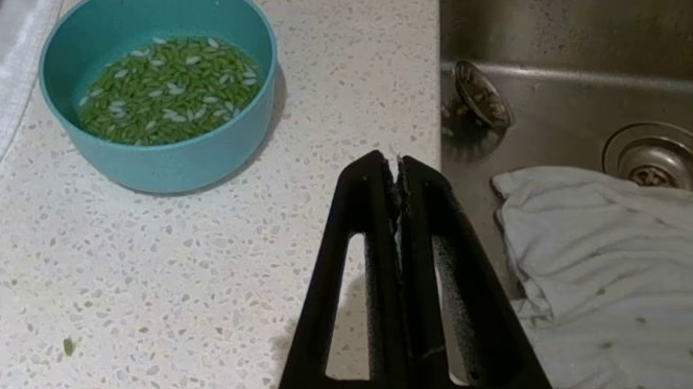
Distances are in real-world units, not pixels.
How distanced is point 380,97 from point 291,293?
129 millimetres

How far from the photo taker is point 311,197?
1.148 ft

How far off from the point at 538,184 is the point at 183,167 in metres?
0.38

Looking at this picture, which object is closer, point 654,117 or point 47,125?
point 47,125

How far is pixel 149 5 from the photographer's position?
35.5cm

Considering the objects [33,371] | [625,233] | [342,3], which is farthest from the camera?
[625,233]

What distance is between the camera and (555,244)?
57.5 cm

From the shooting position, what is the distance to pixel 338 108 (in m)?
0.38

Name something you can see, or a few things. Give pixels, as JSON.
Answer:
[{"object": "bowl", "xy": [161, 144]}]

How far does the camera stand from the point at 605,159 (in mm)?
629

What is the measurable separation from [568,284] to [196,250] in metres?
0.34

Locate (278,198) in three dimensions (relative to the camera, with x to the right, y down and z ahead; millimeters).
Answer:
(-36, 2, 349)

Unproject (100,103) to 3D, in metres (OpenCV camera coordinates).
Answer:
(-0.129, -0.048, 0.350)

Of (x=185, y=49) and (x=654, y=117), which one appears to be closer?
(x=185, y=49)

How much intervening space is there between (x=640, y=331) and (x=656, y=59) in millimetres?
261

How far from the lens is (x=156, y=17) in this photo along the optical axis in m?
0.36

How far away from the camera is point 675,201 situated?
1.977 feet

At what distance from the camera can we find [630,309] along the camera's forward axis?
1.817ft
